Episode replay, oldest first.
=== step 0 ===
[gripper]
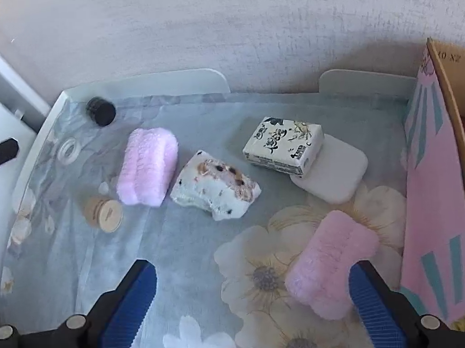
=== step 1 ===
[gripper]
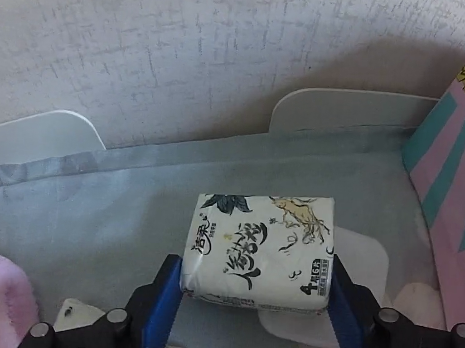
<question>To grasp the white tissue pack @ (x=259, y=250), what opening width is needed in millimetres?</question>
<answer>58 millimeters.</answer>
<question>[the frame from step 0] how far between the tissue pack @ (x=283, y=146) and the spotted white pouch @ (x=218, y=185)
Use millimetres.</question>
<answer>64 millimeters.</answer>
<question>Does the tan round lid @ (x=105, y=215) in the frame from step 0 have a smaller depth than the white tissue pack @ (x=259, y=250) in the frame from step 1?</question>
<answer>Nope.</answer>
